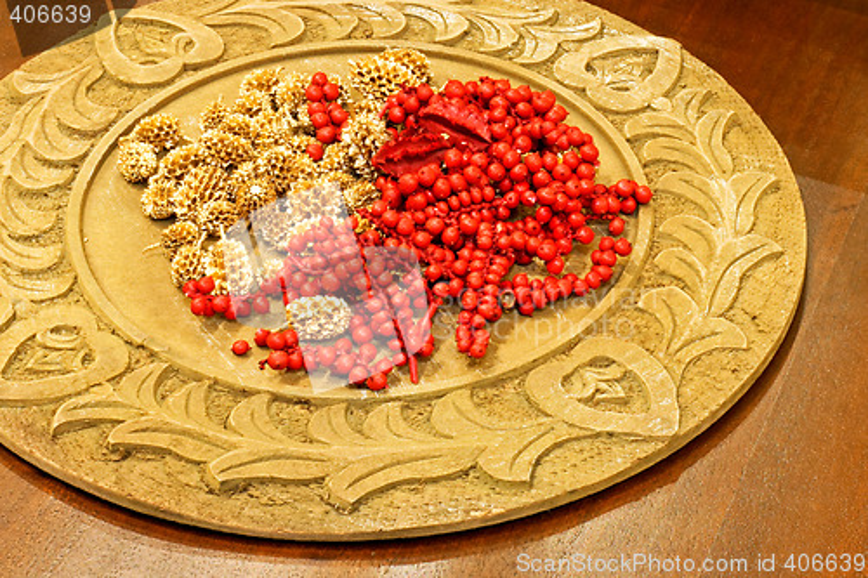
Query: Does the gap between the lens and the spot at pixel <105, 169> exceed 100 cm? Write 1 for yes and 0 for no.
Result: 0
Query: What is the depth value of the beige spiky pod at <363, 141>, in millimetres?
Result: 521
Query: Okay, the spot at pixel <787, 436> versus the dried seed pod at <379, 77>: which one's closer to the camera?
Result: spot at pixel <787, 436>
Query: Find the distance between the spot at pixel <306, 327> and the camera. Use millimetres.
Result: 474
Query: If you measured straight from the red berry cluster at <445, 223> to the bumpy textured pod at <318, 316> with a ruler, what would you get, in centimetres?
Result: 7
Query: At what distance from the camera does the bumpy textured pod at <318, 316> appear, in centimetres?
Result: 47
